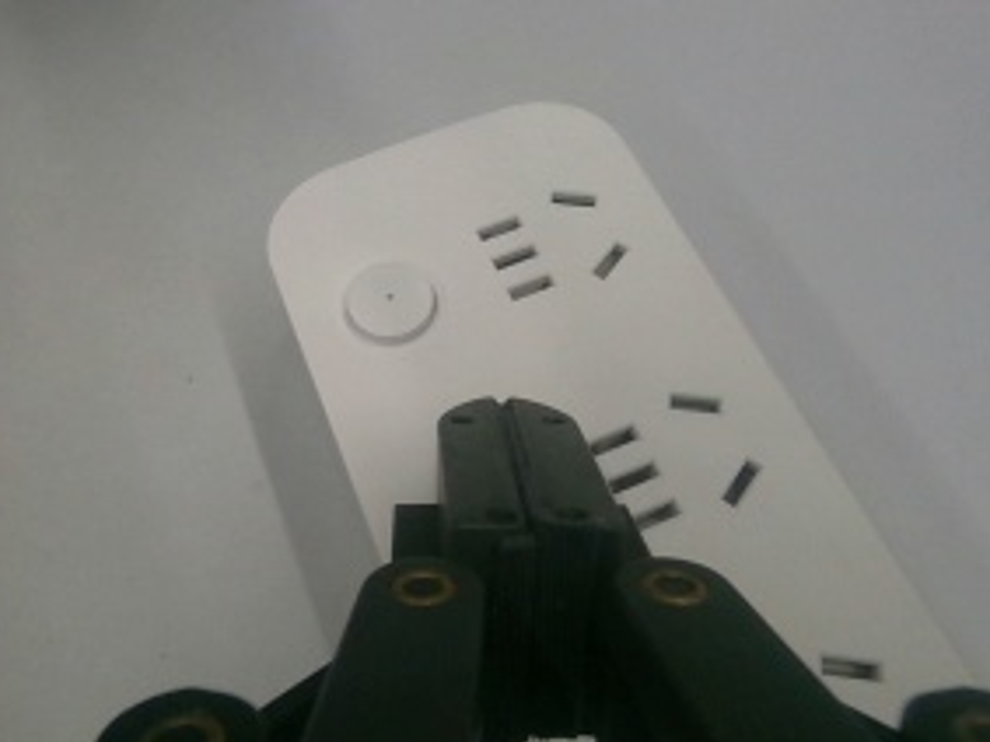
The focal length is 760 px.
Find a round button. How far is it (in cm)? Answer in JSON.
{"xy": [393, 302], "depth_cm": 12.5}
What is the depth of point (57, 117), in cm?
18.7
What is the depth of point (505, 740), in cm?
7.5
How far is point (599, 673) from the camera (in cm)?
7.3
